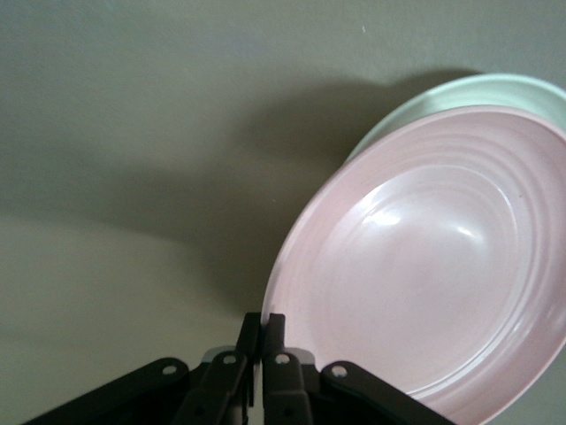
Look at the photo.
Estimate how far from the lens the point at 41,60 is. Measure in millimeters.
~189mm
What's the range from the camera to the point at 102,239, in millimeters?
~237mm
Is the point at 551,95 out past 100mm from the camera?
Yes
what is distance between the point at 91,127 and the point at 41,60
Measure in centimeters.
~4.1cm
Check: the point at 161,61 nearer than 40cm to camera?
Yes
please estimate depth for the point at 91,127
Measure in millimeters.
~206mm
